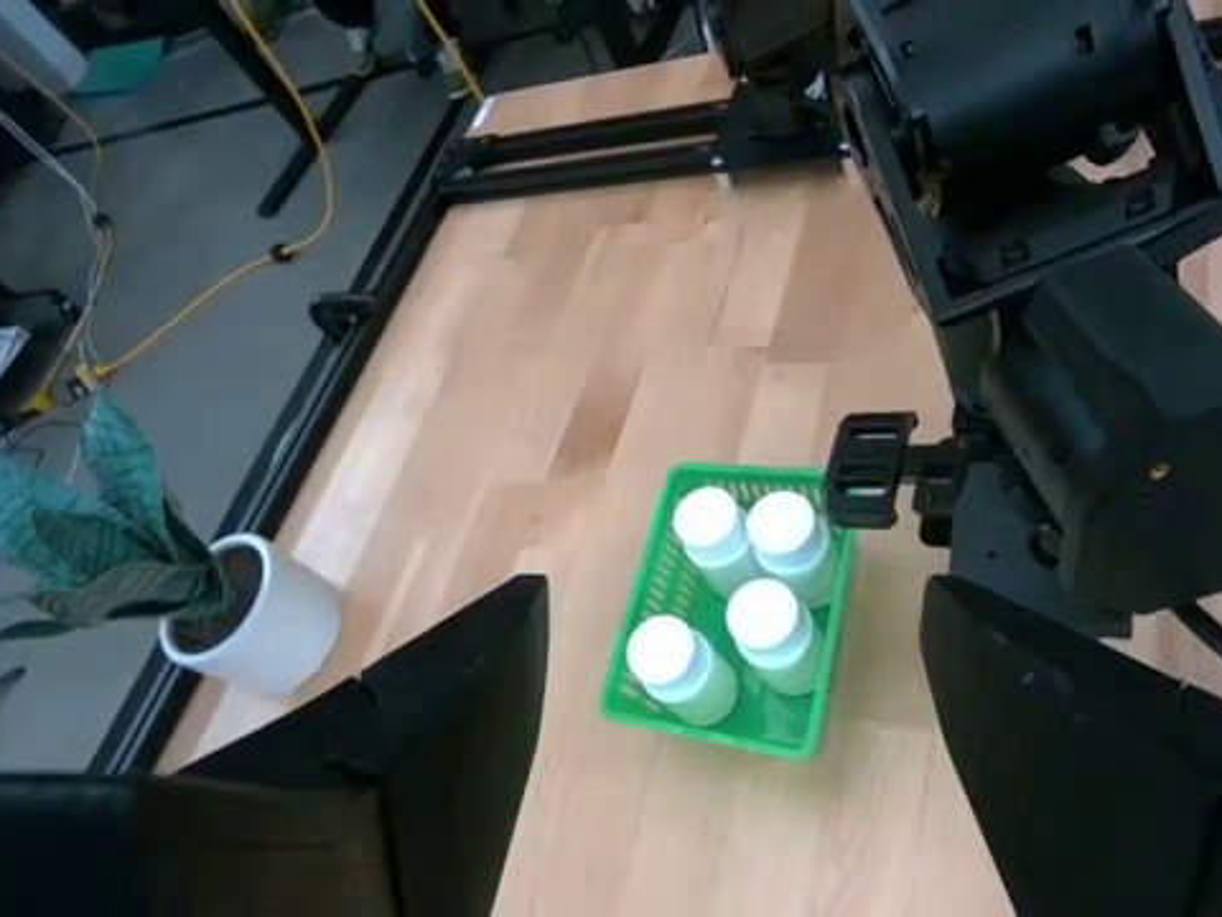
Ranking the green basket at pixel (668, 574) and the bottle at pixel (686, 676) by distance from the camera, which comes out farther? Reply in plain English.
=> Depth comparison of the green basket at pixel (668, 574) and the bottle at pixel (686, 676): the farther is the green basket.
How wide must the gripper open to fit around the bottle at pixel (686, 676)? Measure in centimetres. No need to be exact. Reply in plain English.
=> The estimated width of the bottle at pixel (686, 676) is 4 cm.
